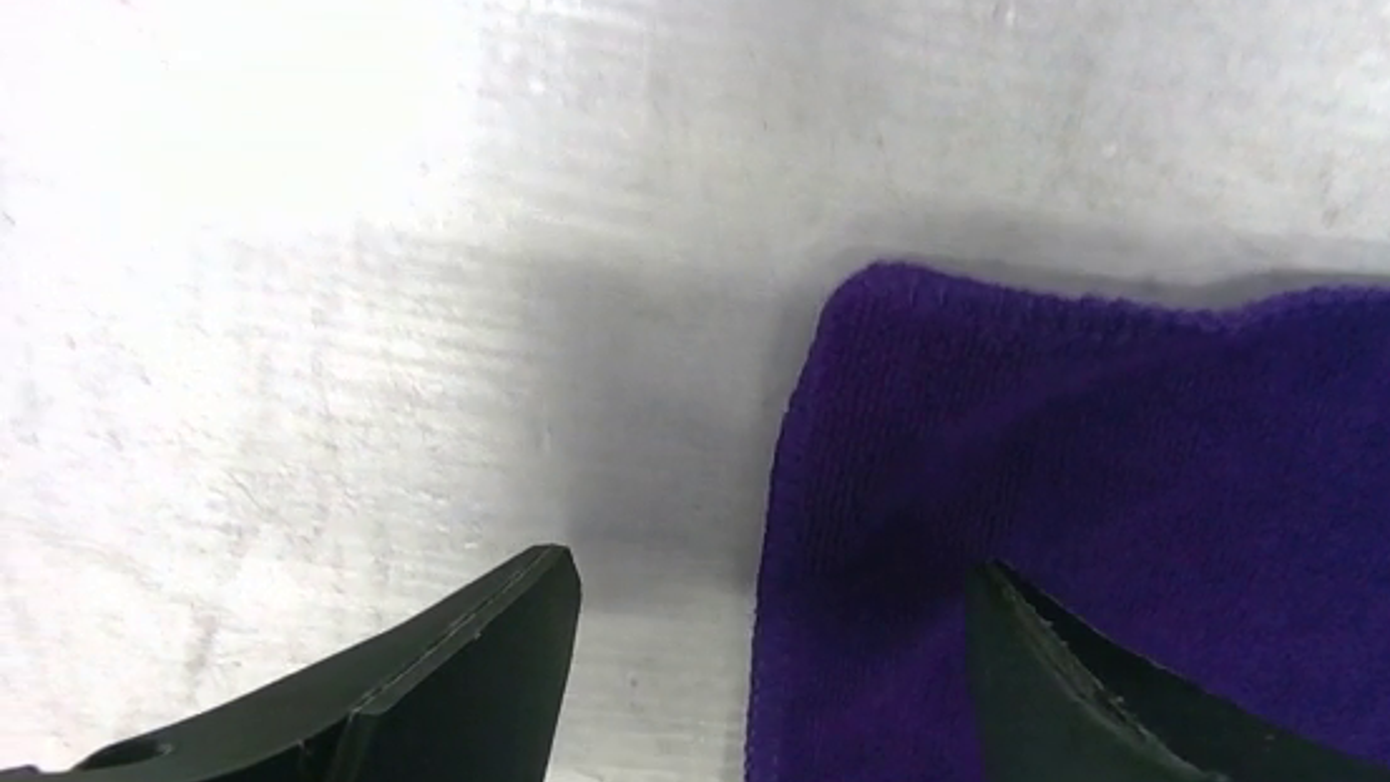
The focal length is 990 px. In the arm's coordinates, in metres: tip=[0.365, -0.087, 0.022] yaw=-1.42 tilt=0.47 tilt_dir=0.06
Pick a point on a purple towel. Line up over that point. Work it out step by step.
Purple towel: pixel (1325, 501)
Spot straight below the gripper: (766, 551)
Error right in the picture ≈ 0.090 m
Error up in the picture ≈ 0.007 m
Picture right, in the arm's axes = (cos(yaw), sin(yaw)) = (cos(-1.42), sin(-1.42)) = (0.150, -0.989)
Picture up, in the arm's axes = (-sin(yaw), cos(yaw)) = (0.989, 0.150)
Move = error right · picture right + error up · picture up = 0.090 · (0.150, -0.989) + 0.007 · (0.989, 0.150) = (0.020, -0.088) m
Goal = tip + move = (0.365, -0.087) + (0.020, -0.088) = (0.385, -0.175) m
Distance to move = √(0.020² + (-0.088)²) = 0.090 m
Lined up before moving (within 0.02 m)? 0.090 ≥ 0.02, so no
